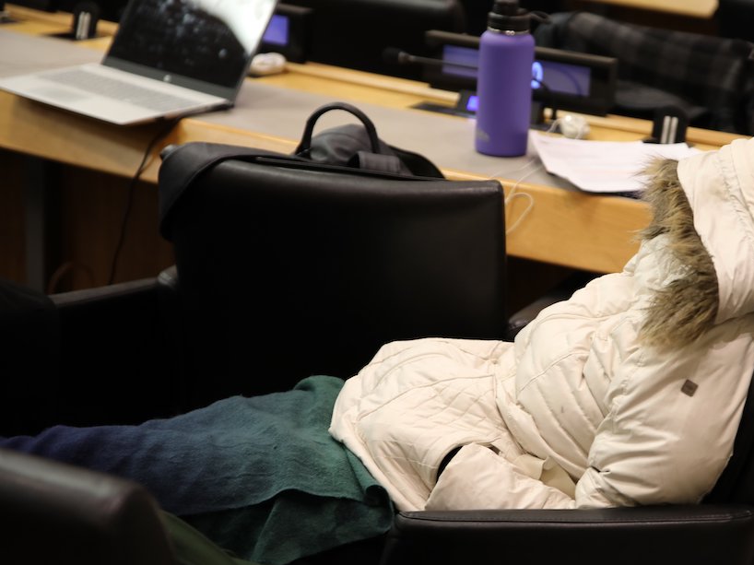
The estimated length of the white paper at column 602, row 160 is 0.28 meters.
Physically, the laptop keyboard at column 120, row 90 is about 0.29 meters in length.
